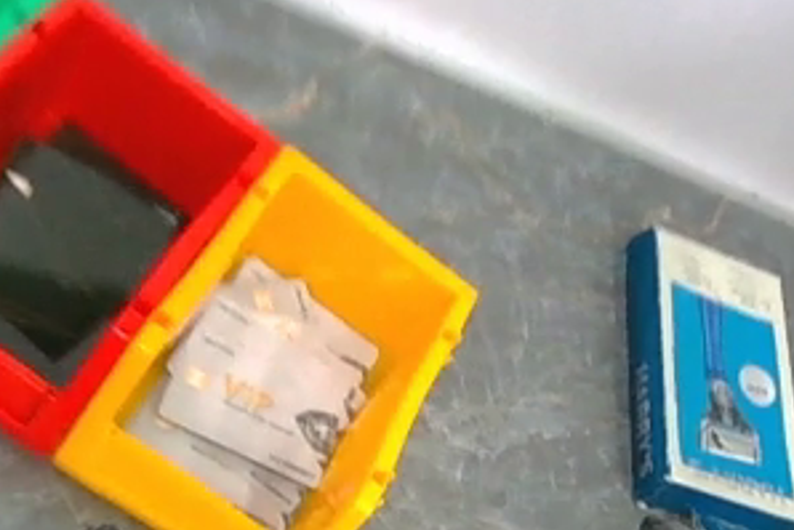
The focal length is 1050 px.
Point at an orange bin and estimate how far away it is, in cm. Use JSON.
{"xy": [302, 219], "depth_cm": 51.8}
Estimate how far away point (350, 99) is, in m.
0.648
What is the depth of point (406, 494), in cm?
55.1
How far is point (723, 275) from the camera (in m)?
0.703
